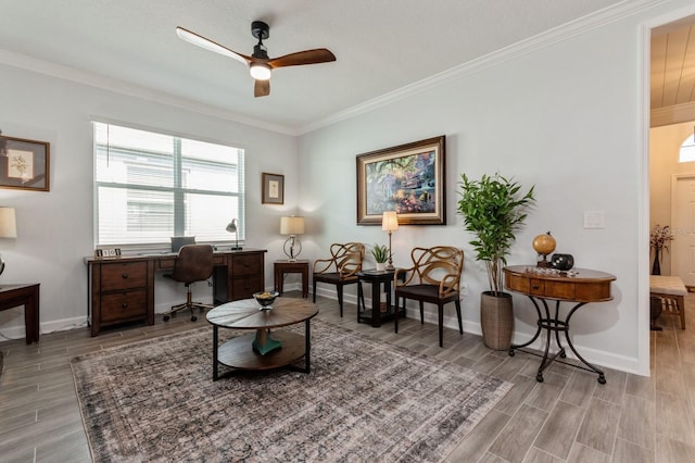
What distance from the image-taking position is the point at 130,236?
394 centimetres

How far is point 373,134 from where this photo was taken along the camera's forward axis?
441 cm

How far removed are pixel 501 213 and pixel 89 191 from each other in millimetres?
4513

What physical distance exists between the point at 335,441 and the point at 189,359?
1.65 m

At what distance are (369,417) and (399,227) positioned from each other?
100 inches

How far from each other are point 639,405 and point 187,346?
3554 millimetres

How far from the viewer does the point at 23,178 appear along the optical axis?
10.5 feet

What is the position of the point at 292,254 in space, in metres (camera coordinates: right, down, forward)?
(-0.96, 0.41, 5.41)

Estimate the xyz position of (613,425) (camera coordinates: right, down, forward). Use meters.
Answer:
(1.54, 1.12, 1.79)

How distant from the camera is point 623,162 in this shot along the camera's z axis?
2463 millimetres

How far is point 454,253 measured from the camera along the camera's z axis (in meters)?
3.46

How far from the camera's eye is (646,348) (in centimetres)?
238

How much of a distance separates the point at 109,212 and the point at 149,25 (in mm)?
2263

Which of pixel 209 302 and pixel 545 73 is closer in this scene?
pixel 545 73

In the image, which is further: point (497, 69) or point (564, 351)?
point (497, 69)

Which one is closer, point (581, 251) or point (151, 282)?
point (581, 251)

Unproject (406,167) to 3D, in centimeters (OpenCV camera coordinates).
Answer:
(75, -81, 394)

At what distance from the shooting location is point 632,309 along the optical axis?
246 cm

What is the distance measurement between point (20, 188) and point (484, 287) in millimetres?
4946

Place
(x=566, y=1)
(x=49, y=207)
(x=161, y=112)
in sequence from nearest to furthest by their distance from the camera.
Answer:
(x=566, y=1) < (x=49, y=207) < (x=161, y=112)

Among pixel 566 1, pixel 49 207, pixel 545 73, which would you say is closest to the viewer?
pixel 566 1

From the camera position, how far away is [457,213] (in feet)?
11.4

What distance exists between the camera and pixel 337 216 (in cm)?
498
